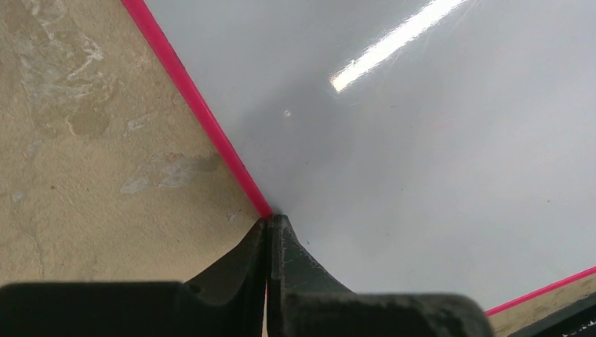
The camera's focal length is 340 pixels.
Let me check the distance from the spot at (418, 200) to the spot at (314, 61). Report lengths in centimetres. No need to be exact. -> Approximately 8cm.
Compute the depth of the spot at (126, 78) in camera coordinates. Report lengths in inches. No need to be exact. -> 4in.
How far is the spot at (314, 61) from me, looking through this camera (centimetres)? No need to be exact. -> 12cm from the camera.
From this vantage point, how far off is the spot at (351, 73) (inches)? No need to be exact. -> 5in from the camera.
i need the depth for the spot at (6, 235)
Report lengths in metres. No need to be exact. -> 0.13m from the camera.
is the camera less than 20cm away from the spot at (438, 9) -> yep
